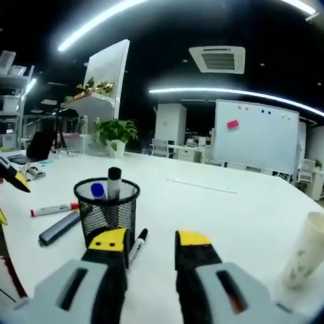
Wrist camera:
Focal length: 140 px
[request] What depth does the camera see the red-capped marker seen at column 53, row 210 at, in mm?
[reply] About 219 mm
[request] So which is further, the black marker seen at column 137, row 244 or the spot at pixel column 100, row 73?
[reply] The spot at pixel column 100, row 73
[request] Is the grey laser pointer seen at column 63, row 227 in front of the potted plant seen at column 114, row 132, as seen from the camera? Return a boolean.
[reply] True
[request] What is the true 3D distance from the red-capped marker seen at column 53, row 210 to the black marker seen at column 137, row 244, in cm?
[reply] About 19.7 cm
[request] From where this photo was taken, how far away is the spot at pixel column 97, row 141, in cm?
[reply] About 107.9 cm
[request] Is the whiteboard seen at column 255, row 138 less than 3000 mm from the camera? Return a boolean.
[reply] True
